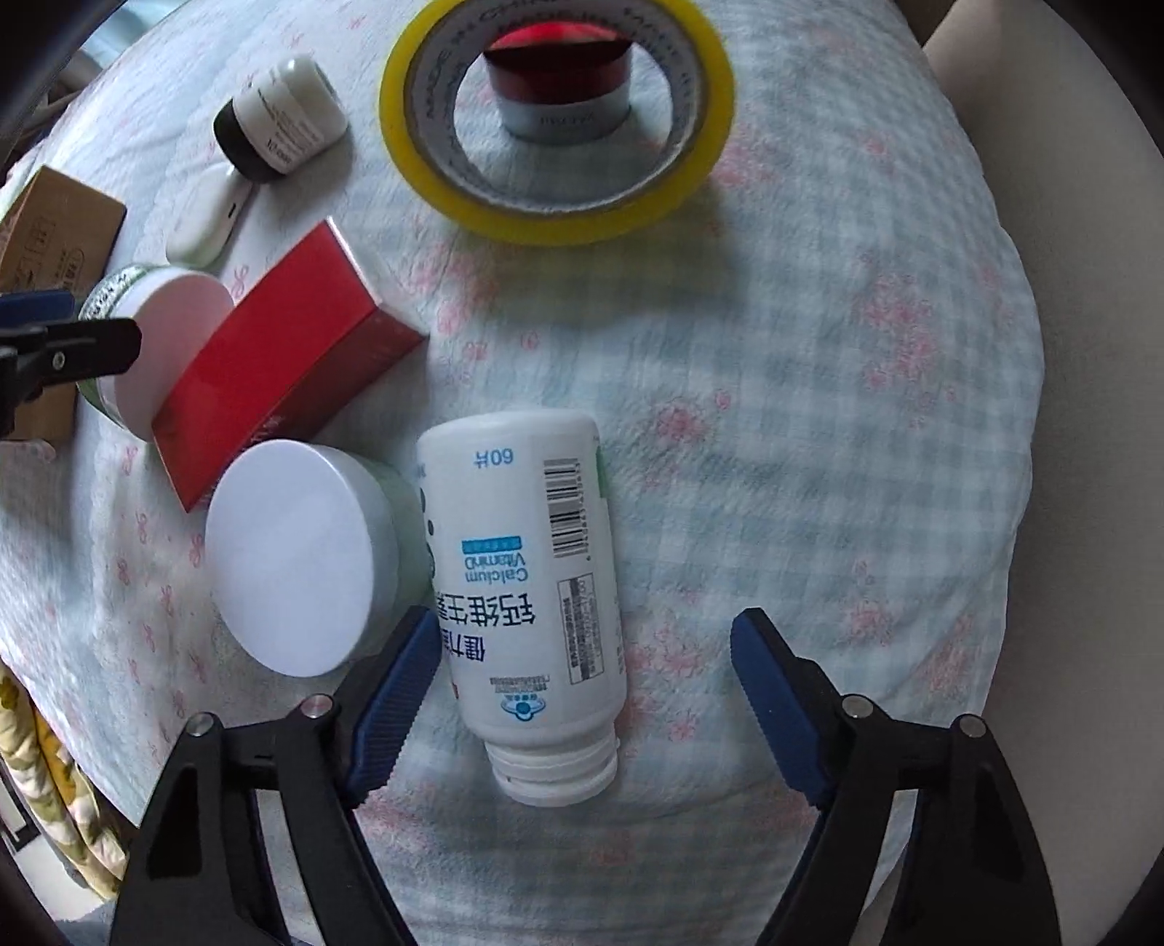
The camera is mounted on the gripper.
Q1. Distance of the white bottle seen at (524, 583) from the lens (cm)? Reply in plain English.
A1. In this image, the depth of the white bottle seen at (524, 583) is roughly 10.4 cm.

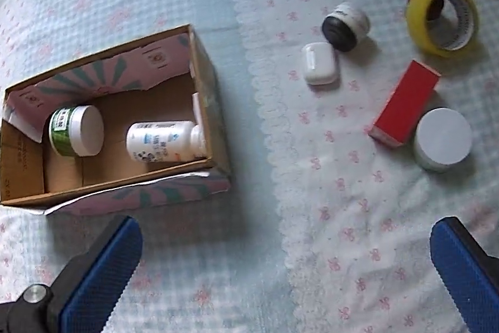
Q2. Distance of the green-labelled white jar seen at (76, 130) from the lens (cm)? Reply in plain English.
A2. In this image, the depth of the green-labelled white jar seen at (76, 130) is roughly 38.7 cm.

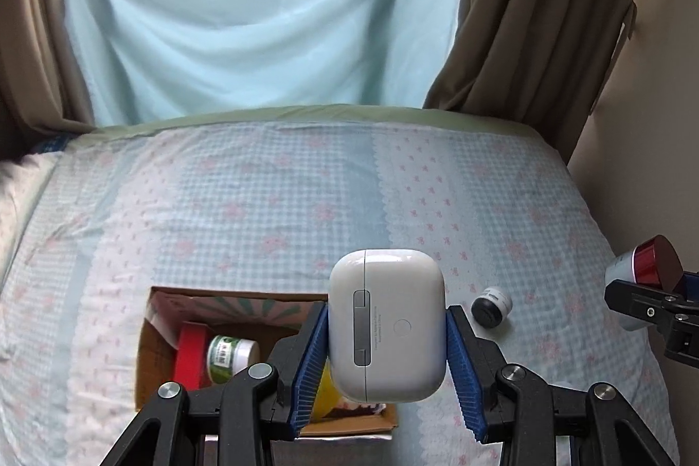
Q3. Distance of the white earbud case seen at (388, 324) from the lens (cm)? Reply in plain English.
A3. In this image, the depth of the white earbud case seen at (388, 324) is roughly 10.3 cm.

